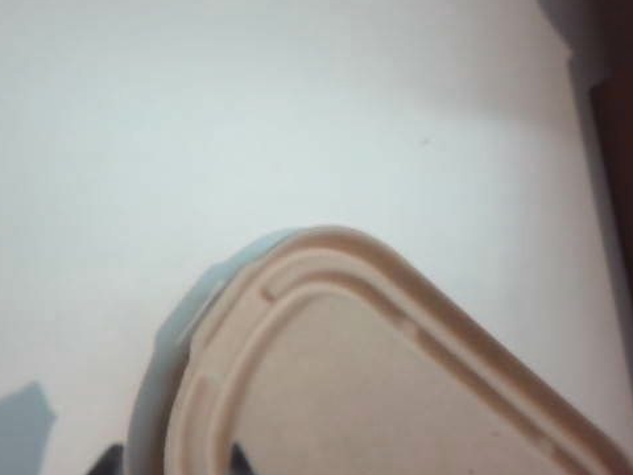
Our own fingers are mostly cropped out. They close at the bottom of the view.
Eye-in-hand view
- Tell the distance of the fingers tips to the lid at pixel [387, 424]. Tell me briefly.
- It measures 12.6 centimeters.
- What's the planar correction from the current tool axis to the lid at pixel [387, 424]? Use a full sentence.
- It's 5.9 centimeters to the right and 7.6 centimeters down in the gripper's frame.
